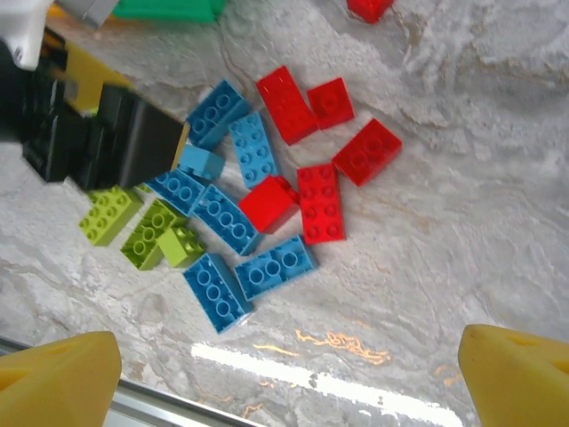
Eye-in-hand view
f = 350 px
- How far from the tips of my gripper is the small blue brick located at column 289, row 260 in inches? Use a full sentence.
- The distance separating the small blue brick located at column 289, row 260 from the fingertips is 7.7 inches.
- My fingers vs the lime green plastic brick located at column 140, row 249: how far apart, left to right in inches? Use a full sentence.
- The arm's lateral step to align the jaws with the lime green plastic brick located at column 140, row 249 is 5.5 inches left.
- what's the forward distance to the lime green plastic brick located at column 140, row 249 from the fingertips along the approach axis
Answer in inches. Use a full sentence.
- Along the tool axis, the lime green plastic brick located at column 140, row 249 sits beyond the tool tip by 8.7 inches.
